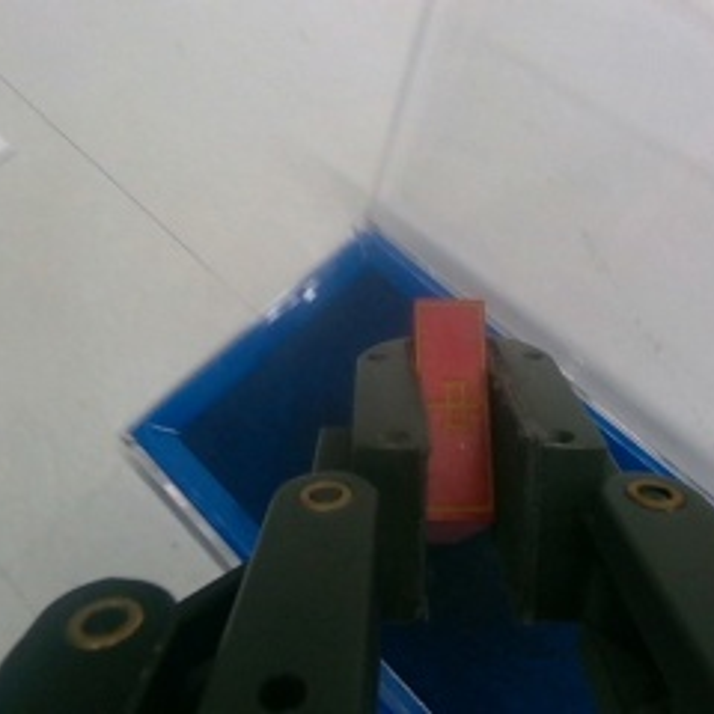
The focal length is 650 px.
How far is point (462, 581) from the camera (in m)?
0.14
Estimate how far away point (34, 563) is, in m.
0.16
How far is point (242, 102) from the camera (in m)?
0.22
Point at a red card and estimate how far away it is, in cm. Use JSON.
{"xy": [453, 426], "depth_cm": 9.3}
